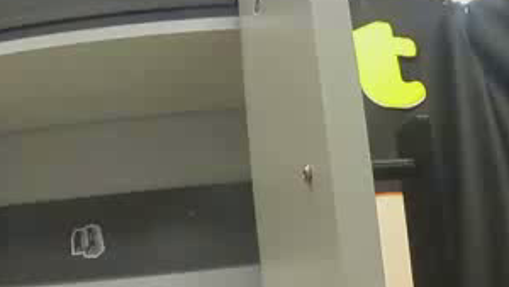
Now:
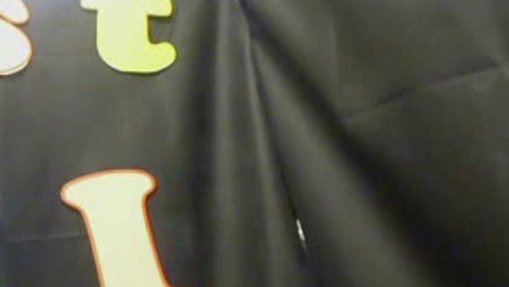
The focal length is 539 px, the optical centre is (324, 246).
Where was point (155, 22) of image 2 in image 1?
[404, 62]
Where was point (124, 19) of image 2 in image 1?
[378, 58]
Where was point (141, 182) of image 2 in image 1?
[400, 202]
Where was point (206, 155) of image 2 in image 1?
[454, 179]
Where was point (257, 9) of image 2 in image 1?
[489, 51]
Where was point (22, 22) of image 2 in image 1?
hidden
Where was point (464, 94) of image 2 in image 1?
out of view
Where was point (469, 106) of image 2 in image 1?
out of view
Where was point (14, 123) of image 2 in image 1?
hidden
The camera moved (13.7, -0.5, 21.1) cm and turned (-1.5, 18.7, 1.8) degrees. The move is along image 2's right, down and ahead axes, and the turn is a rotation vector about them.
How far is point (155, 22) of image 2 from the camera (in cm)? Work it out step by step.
In image 1: (404, 62)
Lens distortion: too large to triangulate
Depth ≈ 108.7 cm
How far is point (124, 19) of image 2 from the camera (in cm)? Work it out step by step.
In image 1: (378, 58)
Lens distortion: too large to triangulate
Depth ≈ 103.5 cm
